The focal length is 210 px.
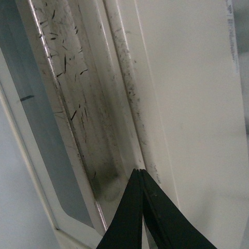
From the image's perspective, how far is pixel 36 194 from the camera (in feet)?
0.856

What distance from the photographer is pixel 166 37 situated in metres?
0.103

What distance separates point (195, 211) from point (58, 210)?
15.9 centimetres

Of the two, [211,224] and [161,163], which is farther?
[211,224]

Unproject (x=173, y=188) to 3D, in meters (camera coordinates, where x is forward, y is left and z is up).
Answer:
(0.109, -0.026, -0.034)

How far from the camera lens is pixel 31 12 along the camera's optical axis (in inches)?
3.24

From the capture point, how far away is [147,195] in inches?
3.15

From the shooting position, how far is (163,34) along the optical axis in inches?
4.00

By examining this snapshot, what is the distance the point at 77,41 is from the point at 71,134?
41 mm

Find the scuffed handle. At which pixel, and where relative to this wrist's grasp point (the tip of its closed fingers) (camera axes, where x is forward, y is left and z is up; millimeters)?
[77, 103], offset (-8, 24, 33)

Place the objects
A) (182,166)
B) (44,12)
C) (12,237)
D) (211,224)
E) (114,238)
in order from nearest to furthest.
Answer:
(114,238), (44,12), (182,166), (211,224), (12,237)

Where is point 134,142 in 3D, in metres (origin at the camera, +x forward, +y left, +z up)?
(0.097, -0.004, -0.009)

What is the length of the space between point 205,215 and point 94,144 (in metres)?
0.094

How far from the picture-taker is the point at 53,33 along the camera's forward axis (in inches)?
3.34

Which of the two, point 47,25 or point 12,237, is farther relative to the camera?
point 12,237

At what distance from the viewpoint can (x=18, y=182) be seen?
0.245 m

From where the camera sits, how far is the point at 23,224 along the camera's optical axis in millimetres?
248

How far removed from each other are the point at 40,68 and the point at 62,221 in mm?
195
